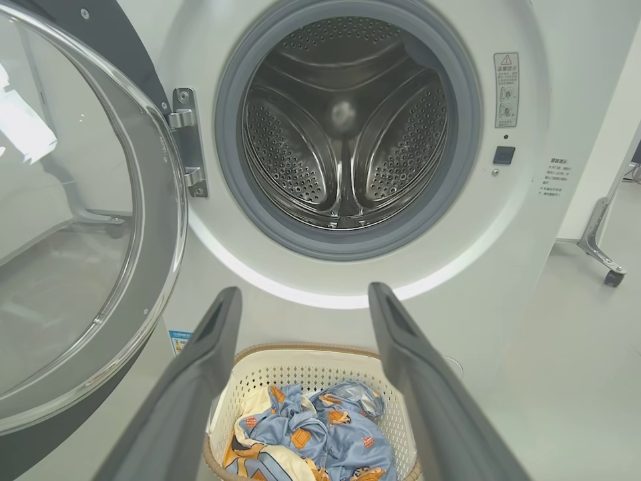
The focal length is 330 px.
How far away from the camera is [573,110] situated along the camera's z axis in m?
0.37

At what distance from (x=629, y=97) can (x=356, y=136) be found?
82.8cm

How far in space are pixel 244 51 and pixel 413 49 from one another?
193mm

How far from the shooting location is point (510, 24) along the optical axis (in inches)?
13.39

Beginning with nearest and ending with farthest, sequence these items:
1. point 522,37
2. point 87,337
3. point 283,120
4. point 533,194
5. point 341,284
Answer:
1. point 87,337
2. point 522,37
3. point 533,194
4. point 341,284
5. point 283,120

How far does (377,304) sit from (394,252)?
0.40 m

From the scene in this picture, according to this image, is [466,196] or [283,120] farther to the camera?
[283,120]

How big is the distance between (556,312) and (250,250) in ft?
2.76

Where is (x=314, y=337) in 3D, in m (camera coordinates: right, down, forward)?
(-0.011, 0.158, 0.550)

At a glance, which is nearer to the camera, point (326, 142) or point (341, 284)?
point (341, 284)

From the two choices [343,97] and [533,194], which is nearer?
[533,194]

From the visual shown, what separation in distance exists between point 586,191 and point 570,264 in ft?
0.79

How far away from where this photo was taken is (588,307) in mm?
930

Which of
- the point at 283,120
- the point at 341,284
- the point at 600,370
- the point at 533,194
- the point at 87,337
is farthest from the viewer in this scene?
the point at 600,370

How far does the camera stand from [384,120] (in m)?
0.67

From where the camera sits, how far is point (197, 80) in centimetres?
38.9

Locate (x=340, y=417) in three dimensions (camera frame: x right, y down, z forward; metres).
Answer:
(0.031, 0.274, 0.526)

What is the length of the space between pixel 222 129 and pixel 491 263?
0.40 m

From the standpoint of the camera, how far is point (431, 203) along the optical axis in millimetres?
443

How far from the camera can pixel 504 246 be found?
450 millimetres

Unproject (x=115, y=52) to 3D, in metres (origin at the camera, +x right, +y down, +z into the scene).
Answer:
(-0.179, -0.165, 0.272)

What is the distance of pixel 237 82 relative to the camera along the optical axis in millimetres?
388

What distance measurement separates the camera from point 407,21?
1.117 ft
